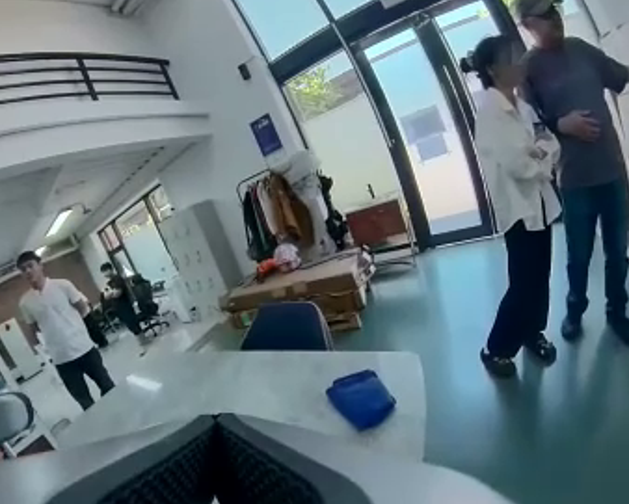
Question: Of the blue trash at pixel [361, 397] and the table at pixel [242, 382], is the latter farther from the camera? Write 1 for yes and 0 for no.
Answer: 1

